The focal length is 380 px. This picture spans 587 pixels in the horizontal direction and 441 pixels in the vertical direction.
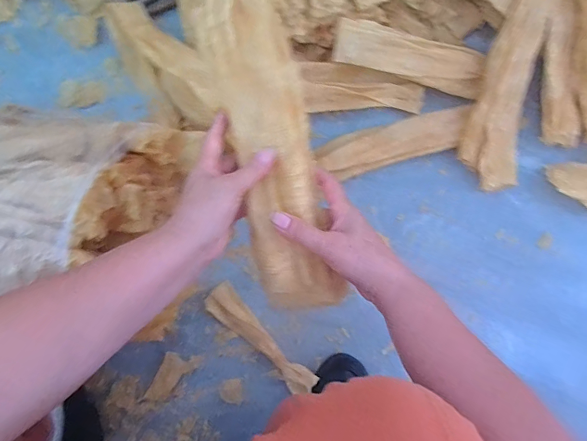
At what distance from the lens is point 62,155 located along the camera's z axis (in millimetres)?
514

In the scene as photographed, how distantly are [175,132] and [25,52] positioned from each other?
0.46m

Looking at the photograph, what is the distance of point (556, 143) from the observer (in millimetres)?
654

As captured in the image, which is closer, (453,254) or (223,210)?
(223,210)

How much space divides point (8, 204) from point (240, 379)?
416 millimetres

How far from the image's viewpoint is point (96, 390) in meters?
0.62

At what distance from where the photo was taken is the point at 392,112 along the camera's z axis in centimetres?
67.8

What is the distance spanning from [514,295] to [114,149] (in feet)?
2.16

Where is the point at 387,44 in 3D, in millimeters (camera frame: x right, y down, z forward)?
(154, -292, 608)

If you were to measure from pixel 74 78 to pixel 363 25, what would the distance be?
572 millimetres

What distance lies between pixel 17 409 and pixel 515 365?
655 millimetres

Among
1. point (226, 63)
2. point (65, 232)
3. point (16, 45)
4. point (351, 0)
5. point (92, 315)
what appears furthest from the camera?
point (16, 45)

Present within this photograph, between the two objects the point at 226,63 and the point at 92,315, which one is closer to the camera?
the point at 92,315

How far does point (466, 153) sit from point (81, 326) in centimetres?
61.3

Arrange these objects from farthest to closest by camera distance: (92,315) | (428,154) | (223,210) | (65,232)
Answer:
(428,154)
(65,232)
(223,210)
(92,315)

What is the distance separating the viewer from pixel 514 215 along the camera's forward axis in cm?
65.9

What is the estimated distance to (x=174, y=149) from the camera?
0.55 m

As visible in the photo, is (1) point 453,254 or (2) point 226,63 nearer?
(2) point 226,63

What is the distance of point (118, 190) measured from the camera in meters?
0.48

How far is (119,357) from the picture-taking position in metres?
0.62

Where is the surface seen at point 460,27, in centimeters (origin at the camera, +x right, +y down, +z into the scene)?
(30.8, -35.7, 68.1)

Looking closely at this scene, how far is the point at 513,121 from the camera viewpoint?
2.048ft

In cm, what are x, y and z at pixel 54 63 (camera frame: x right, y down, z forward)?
(-48.8, -32.1, 73.4)
